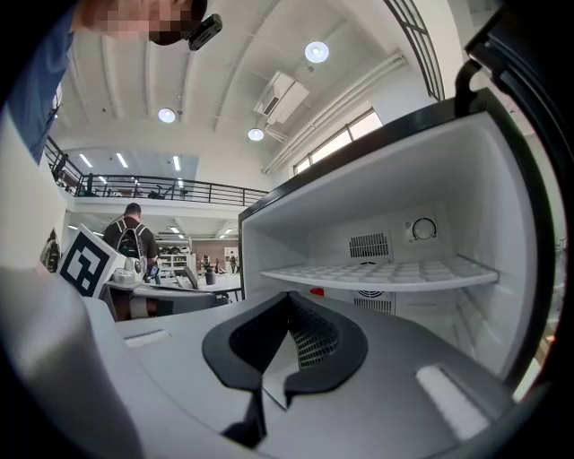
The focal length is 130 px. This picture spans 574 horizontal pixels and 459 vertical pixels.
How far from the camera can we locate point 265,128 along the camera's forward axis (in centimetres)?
346.9

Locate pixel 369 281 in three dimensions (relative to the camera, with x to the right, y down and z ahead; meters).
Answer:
(0.089, 0.060, 0.129)

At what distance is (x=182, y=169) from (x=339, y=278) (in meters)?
5.15

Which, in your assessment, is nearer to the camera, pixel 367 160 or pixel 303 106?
pixel 367 160

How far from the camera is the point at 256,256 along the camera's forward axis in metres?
0.29

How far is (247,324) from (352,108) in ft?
13.10

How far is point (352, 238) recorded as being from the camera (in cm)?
30.4

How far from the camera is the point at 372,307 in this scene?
0.25 m

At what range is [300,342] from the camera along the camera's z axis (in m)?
0.08

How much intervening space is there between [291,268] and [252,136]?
4427mm

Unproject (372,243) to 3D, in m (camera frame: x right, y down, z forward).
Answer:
(0.184, 0.035, 0.268)

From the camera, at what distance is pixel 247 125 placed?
3.47m

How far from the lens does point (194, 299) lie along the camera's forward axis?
111 millimetres

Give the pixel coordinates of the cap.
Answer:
[316,291]

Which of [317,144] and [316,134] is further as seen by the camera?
[317,144]

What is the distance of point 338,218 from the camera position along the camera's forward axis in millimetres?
275

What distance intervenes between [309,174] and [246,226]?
0.636 feet

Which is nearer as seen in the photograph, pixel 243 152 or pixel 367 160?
pixel 367 160
